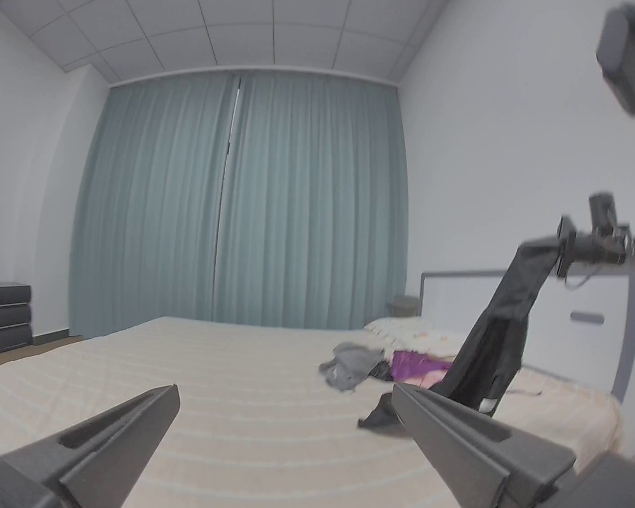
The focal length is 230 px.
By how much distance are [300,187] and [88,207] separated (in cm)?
215.9

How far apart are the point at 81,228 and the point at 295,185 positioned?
2.217m

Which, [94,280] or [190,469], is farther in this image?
[94,280]

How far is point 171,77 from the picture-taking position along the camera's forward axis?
1.928 metres

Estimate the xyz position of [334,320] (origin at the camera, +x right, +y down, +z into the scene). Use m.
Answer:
(0.153, 0.566, 1.953)

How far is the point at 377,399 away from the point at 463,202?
135.8cm

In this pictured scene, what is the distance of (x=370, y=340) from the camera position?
1362 mm

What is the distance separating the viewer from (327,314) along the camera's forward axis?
194.5 cm

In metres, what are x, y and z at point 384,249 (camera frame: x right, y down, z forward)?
(0.604, -0.041, 2.091)

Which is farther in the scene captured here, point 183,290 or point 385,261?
point 385,261

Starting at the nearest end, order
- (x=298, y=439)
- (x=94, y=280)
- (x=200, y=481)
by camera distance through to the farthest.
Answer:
1. (x=200, y=481)
2. (x=298, y=439)
3. (x=94, y=280)

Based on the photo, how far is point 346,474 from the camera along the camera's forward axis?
1.036 feet

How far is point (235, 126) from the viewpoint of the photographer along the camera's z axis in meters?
1.976

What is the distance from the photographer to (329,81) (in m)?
2.186

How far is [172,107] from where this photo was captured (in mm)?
1900

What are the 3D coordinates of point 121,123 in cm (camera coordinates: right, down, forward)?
(-202.6, -147.7, 179.7)

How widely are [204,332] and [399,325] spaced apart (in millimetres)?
1191

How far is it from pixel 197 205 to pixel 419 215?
191.9 centimetres

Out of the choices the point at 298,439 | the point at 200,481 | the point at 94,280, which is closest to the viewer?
the point at 200,481

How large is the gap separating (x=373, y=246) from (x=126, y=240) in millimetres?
2260

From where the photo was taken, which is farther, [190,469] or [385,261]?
[385,261]

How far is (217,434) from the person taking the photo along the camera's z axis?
0.381 m

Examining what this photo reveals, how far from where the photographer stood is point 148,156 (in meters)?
1.817
